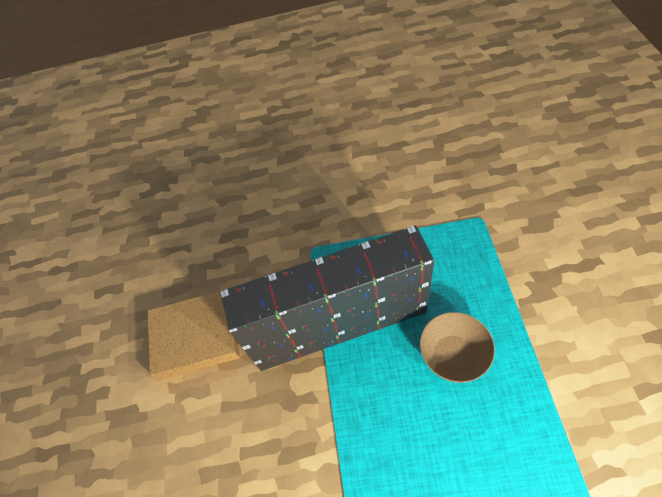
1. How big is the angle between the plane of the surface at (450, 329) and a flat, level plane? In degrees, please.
52
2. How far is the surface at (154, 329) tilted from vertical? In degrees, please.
90
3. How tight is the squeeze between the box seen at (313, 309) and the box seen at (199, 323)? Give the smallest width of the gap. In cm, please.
2.3
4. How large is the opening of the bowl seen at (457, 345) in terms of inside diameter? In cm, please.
9.1
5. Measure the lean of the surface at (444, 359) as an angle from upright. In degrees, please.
90
